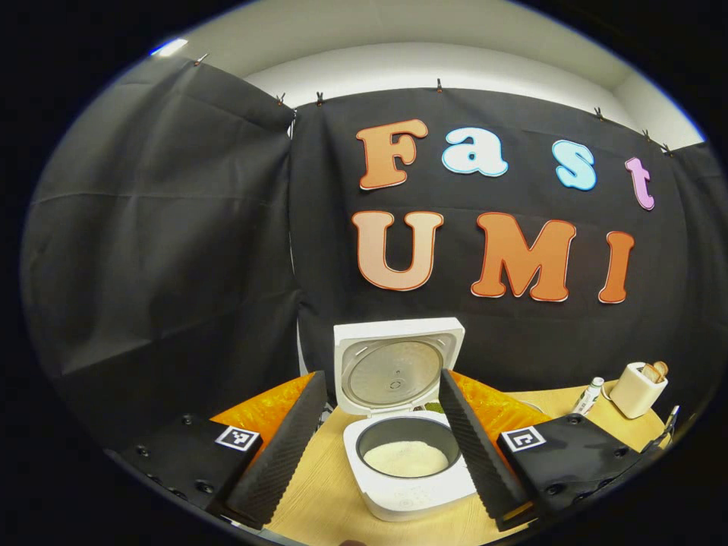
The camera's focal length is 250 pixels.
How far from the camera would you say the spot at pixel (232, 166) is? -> Depth: 66.4 centimetres.
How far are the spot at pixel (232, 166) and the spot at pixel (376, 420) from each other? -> Close to 91.6 centimetres.
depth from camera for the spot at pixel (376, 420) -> Roughly 40.2 centimetres.
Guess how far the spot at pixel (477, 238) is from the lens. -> About 70.9 centimetres.
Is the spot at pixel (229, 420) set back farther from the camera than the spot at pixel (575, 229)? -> No
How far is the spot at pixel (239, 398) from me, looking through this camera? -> About 65.3 centimetres.
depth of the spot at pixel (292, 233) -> 94.2 centimetres from the camera.
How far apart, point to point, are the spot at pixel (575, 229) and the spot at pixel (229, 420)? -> Close to 95.6 centimetres.
